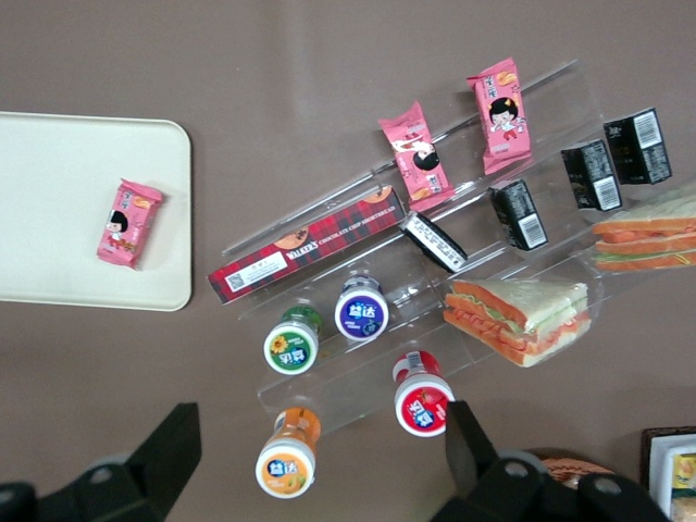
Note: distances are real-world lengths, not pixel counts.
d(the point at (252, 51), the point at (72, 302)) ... 0.444 m
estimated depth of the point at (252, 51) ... 0.549 m
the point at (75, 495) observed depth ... 0.090 m
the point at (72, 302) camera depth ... 0.611 m
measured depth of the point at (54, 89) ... 0.564 m
